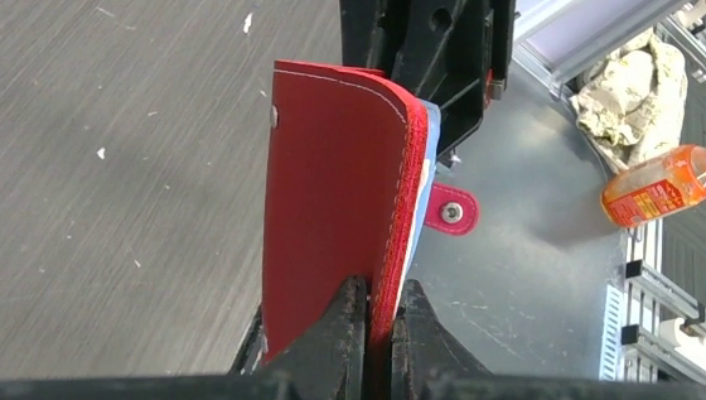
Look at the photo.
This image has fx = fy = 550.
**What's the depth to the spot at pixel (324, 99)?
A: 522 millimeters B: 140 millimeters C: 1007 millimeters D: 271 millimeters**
B

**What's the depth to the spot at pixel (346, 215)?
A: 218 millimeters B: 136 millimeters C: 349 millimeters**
B

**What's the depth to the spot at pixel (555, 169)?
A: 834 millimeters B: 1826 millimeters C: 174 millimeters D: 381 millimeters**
A

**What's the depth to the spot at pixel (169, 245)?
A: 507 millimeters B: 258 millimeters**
A

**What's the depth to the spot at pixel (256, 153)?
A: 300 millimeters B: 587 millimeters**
B

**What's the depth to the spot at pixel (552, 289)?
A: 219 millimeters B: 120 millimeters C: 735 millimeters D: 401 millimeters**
C

